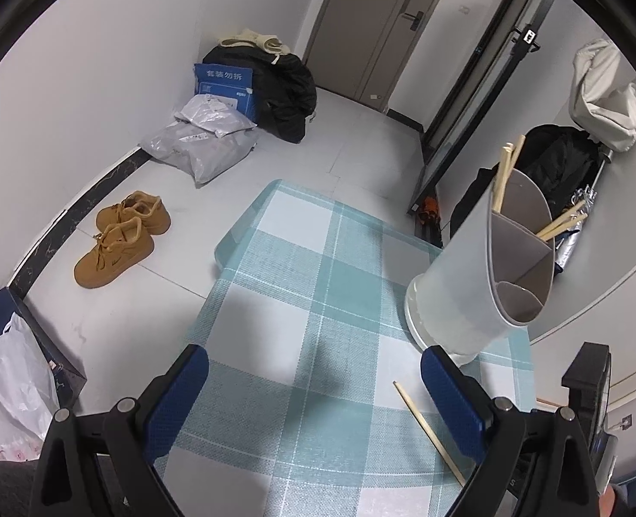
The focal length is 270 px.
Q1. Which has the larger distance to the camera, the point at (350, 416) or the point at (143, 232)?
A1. the point at (143, 232)

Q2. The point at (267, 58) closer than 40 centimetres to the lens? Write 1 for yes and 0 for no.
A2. 0

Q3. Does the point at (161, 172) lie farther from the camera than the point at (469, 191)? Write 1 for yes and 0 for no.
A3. 1

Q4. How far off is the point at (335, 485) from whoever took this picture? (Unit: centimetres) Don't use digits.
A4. fourteen centimetres

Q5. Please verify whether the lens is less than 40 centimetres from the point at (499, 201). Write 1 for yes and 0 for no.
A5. 1

